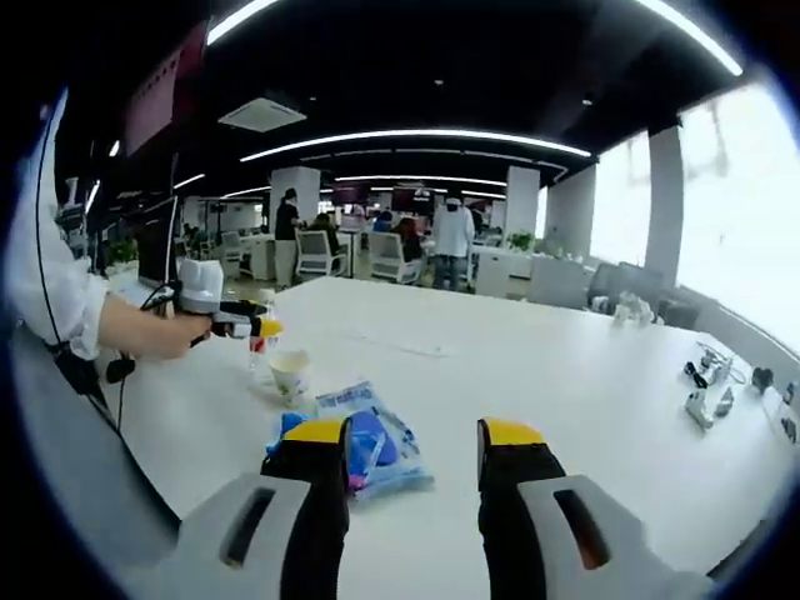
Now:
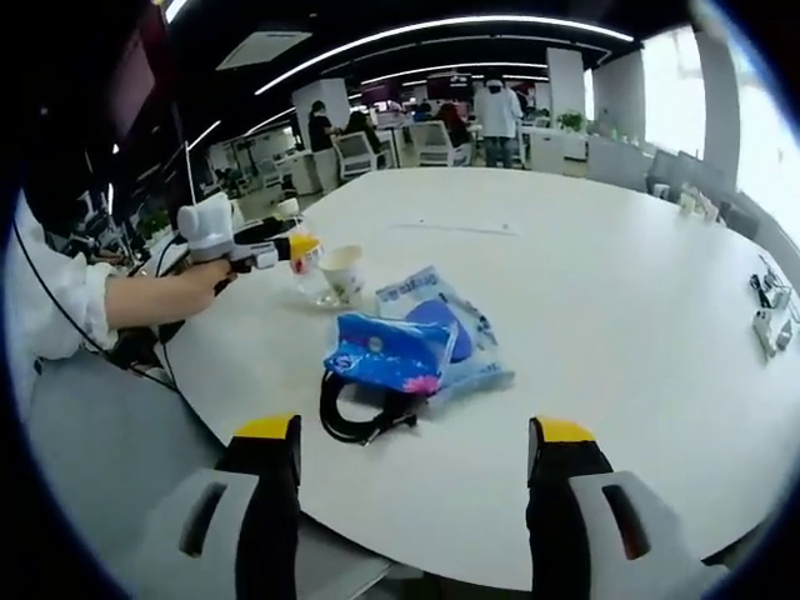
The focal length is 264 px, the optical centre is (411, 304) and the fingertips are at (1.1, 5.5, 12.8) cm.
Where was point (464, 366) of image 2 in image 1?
[388, 470]
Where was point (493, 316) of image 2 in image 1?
[417, 430]
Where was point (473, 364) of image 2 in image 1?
[396, 468]
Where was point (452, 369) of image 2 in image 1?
[377, 471]
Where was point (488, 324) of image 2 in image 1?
[412, 436]
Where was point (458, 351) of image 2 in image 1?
[383, 457]
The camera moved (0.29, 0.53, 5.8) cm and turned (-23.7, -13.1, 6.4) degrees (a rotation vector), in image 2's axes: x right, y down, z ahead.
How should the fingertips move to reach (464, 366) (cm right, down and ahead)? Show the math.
Match in image 1: (388, 470)
Lens distortion: too large to triangulate
Estimated depth ≈ 28.8 cm
Right of the camera ≈ 5.9 cm
Down from the camera ≈ 7.0 cm
From the fingertips = (right, down, depth) - fingertips = (5.9, 7.0, 28.8) - (1.1, 5.5, 12.8) = (4.8, 1.5, 16.0) cm
Is that point where the fingertips would close? no
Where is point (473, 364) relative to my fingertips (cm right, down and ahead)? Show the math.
Match in image 1: (396, 468)
Lens distortion: too large to triangulate
Estimated depth ≈ 28.9 cm
Right of the camera ≈ 7.0 cm
Down from the camera ≈ 6.8 cm
From the fingertips = (right, down, depth) - fingertips = (7.0, 6.8, 28.9) - (1.1, 5.5, 12.8) = (5.9, 1.3, 16.1) cm
Is that point where the fingertips would close? no
